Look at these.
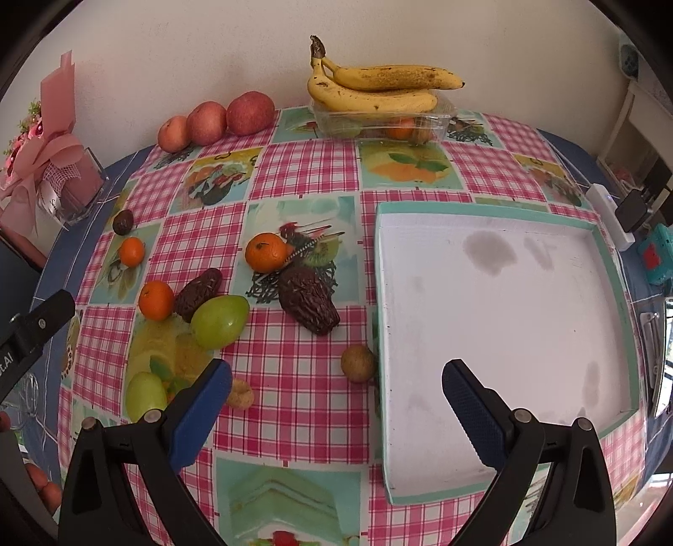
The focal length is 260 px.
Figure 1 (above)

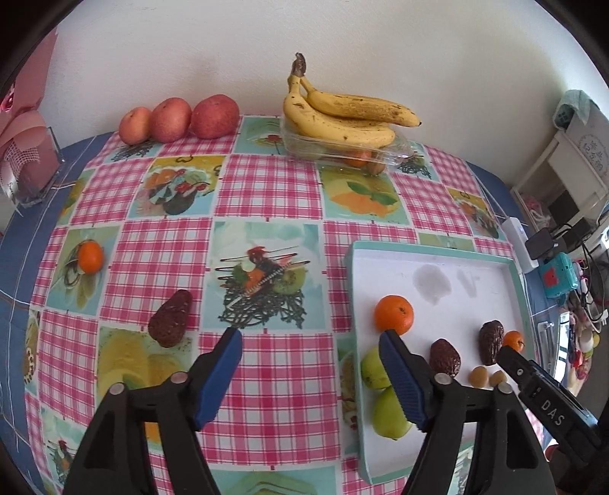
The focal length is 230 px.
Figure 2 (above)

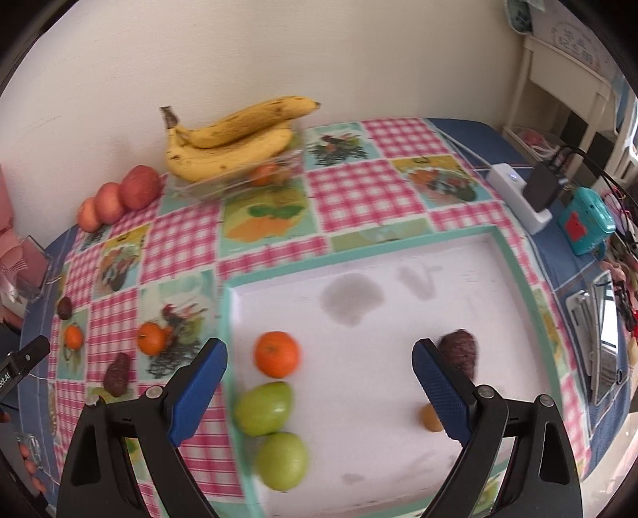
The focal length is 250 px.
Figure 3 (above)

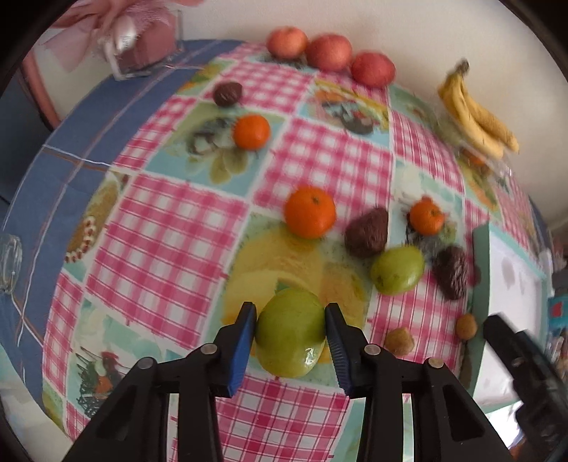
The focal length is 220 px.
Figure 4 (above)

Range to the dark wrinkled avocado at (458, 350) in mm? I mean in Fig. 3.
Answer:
159 mm.
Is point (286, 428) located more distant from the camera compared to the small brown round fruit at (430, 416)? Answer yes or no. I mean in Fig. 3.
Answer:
Yes.
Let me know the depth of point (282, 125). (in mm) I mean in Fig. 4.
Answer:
204 mm.
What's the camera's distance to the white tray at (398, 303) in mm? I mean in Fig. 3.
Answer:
214 mm.
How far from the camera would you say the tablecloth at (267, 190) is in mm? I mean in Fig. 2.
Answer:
264 mm.
